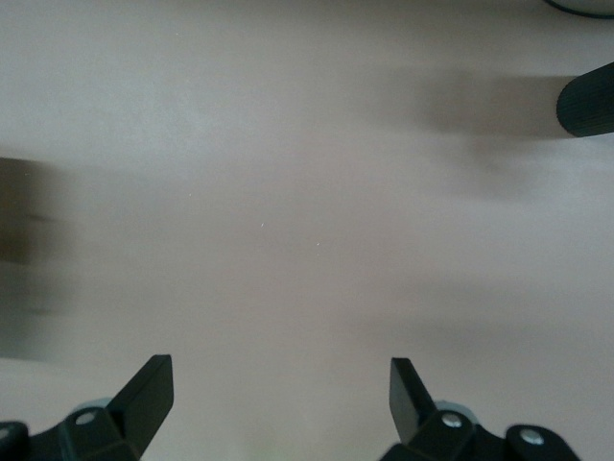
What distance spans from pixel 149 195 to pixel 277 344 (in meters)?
0.338

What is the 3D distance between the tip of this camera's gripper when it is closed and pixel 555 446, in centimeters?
10.2

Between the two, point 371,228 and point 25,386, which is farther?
point 25,386

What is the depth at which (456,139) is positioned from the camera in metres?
0.597

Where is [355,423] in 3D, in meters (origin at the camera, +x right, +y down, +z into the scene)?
(0.084, 0.348, 0.673)

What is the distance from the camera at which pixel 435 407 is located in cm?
12.3

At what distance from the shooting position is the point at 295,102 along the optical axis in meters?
0.596

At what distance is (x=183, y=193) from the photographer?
622mm

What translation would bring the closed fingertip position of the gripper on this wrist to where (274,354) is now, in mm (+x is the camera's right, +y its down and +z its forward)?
(-51, 158, 494)

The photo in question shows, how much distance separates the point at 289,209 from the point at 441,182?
0.255m

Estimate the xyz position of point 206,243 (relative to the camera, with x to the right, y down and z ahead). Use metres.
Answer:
(-0.175, 0.020, 0.633)

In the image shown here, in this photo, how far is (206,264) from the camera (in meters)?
0.638

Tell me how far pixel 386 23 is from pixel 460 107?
175 millimetres

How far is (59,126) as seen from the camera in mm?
611

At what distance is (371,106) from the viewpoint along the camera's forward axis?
23.36 inches

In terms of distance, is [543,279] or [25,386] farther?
[25,386]

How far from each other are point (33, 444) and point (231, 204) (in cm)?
53.0

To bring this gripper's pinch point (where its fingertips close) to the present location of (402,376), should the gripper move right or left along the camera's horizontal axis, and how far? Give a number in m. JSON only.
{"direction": "right", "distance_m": 0.044}

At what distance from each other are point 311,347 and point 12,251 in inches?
21.60

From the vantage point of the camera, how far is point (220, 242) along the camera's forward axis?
0.632m

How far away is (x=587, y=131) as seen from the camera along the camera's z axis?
545mm

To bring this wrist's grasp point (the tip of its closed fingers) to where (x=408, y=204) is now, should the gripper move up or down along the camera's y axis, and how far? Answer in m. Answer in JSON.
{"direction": "up", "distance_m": 0.106}

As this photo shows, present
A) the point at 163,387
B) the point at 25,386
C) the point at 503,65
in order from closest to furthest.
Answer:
1. the point at 163,387
2. the point at 503,65
3. the point at 25,386

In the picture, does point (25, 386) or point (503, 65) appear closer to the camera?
point (503, 65)

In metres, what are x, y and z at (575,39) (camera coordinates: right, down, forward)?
(0.412, -0.298, 0.571)

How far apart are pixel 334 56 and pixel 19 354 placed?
2.501ft

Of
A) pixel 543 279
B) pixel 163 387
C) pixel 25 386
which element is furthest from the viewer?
pixel 25 386
